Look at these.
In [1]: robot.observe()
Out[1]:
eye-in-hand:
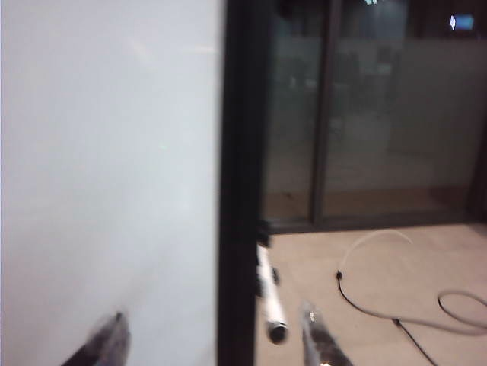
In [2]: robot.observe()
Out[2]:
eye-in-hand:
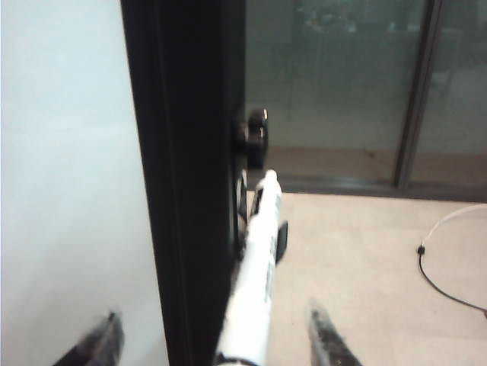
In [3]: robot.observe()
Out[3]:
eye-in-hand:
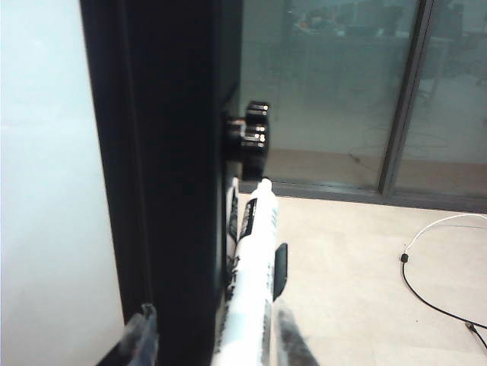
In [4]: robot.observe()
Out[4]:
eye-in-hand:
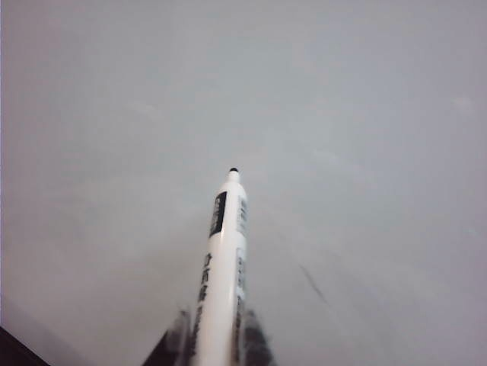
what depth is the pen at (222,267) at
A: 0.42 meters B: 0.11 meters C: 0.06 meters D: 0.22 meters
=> B: 0.11 meters
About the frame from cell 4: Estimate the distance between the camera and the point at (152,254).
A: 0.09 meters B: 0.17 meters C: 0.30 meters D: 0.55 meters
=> C: 0.30 meters
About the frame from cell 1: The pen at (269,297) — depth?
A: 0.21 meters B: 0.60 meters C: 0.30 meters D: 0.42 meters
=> C: 0.30 meters
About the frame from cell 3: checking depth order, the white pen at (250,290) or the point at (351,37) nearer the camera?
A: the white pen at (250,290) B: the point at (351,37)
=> A: the white pen at (250,290)
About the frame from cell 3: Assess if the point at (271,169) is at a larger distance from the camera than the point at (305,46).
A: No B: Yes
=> B: Yes
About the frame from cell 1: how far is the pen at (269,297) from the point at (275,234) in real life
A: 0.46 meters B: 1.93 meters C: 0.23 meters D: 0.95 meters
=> B: 1.93 meters
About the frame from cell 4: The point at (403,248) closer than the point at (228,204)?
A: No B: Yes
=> A: No
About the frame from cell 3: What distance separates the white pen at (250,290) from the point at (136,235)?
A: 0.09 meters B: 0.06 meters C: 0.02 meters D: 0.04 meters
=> D: 0.04 meters
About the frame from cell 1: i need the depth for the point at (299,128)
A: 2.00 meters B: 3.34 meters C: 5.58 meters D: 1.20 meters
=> A: 2.00 meters
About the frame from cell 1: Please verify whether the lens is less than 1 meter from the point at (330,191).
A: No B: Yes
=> A: No
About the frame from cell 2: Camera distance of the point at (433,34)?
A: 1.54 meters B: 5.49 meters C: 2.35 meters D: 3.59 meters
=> A: 1.54 meters
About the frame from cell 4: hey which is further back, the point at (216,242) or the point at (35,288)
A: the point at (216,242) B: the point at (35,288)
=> B: the point at (35,288)
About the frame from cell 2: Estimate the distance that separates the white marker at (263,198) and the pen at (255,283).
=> 0.06 meters.
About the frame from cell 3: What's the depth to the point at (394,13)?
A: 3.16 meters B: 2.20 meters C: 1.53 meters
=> C: 1.53 meters
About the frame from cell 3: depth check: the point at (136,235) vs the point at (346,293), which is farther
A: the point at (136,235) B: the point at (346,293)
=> B: the point at (346,293)
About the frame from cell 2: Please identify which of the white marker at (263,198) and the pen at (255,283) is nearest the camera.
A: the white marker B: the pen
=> B: the pen
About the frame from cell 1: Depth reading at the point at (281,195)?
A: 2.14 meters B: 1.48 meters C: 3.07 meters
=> A: 2.14 meters
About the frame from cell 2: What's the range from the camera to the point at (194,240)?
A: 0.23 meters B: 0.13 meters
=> B: 0.13 meters
